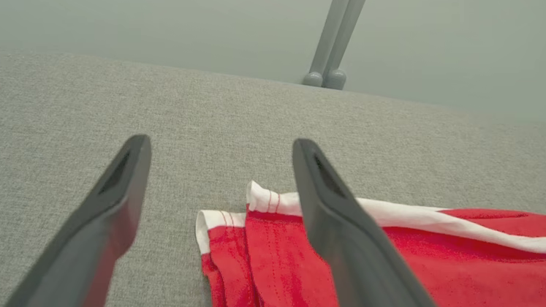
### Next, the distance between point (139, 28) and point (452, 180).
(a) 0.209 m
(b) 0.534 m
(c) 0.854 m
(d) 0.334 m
b

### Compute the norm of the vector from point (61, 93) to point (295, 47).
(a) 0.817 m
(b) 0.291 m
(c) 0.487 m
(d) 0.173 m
c

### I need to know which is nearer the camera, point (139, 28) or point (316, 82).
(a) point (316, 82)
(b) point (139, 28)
b

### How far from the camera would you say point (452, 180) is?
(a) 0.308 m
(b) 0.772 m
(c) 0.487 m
a

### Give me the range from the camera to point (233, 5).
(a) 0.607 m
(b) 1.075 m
a

